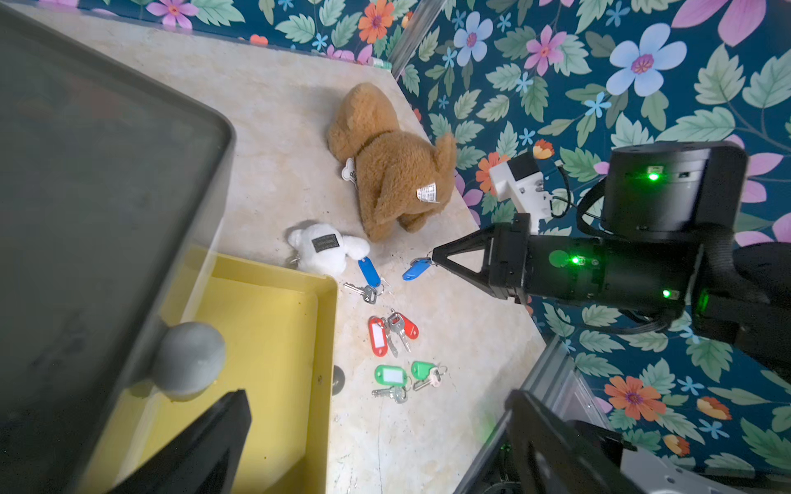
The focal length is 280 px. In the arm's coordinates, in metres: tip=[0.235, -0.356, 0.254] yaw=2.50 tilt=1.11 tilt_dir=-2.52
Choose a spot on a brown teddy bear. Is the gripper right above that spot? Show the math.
Brown teddy bear: pixel (399, 163)
Going straight down, the gripper lands at: (253, 421)
Error right in the image ≈ 0.100 m
Error up in the image ≈ 0.279 m
Image right, in the arm's axes = (cos(yaw), sin(yaw)) = (cos(2.50), sin(2.50)) = (-0.801, 0.598)
Image up, in the arm's axes = (-sin(yaw), cos(yaw)) = (-0.598, -0.801)
Move = error right × image right + error up × image up = 0.100 × (-0.801, 0.598) + 0.279 × (-0.598, -0.801) = (-0.247, -0.164) m
Goal = tip + move = (0.235, -0.356) + (-0.247, -0.164) = (-0.012, -0.520) m
Distance to move = √((-0.247)² + (-0.164)²) = 0.296 m
Lined up (within 0.02 m)? 0.296 ≥ 0.02, so no
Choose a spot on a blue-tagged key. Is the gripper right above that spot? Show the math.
Blue-tagged key: pixel (366, 266)
Going straight down, the gripper lands at: (253, 421)
Error right in the image ≈ 0.116 m
Error up in the image ≈ 0.191 m
Image right, in the arm's axes = (cos(yaw), sin(yaw)) = (cos(2.50), sin(2.50)) = (-0.801, 0.598)
Image up, in the arm's axes = (-sin(yaw), cos(yaw)) = (-0.598, -0.801)
Move = error right × image right + error up × image up = 0.116 × (-0.801, 0.598) + 0.191 × (-0.598, -0.801) = (-0.207, -0.084) m
Goal = tip + move = (0.235, -0.356) + (-0.207, -0.084) = (0.028, -0.440) m
Distance to move = √((-0.207)² + (-0.084)²) = 0.223 m
Lined up (within 0.02 m)? 0.223 ≥ 0.02, so no
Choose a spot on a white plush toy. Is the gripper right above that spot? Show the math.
White plush toy: pixel (322, 248)
Going straight down, the gripper lands at: (253, 421)
Error right in the image ≈ 0.033 m
Error up in the image ≈ 0.176 m
Image right, in the arm's axes = (cos(yaw), sin(yaw)) = (cos(2.50), sin(2.50)) = (-0.801, 0.598)
Image up, in the arm's axes = (-sin(yaw), cos(yaw)) = (-0.598, -0.801)
Move = error right × image right + error up × image up = 0.033 × (-0.801, 0.598) + 0.176 × (-0.598, -0.801) = (-0.132, -0.121) m
Goal = tip + move = (0.235, -0.356) + (-0.132, -0.121) = (0.103, -0.477) m
Distance to move = √((-0.132)² + (-0.121)²) = 0.179 m
Lined up (within 0.02 m)? 0.179 ≥ 0.02, so no
